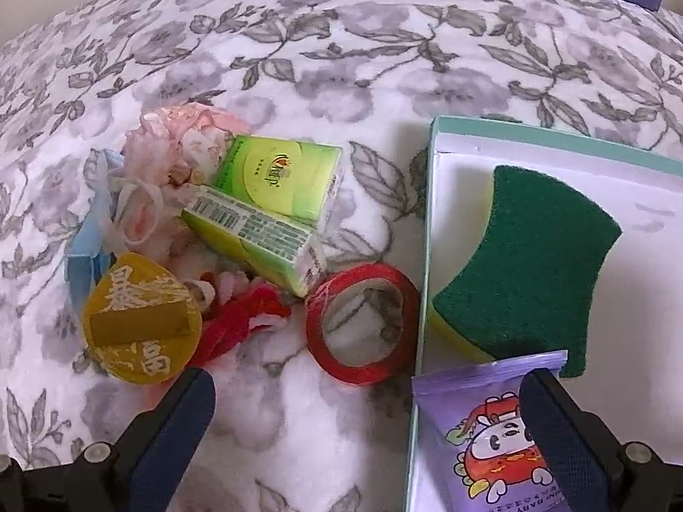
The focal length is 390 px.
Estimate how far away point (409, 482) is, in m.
0.132
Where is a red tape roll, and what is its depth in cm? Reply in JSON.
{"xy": [357, 278], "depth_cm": 18.0}
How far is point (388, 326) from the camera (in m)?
0.187
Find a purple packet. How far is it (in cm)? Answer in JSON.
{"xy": [500, 492], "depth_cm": 13.3}
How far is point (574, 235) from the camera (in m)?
0.167
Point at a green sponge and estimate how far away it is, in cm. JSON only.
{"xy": [522, 296], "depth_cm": 15.7}
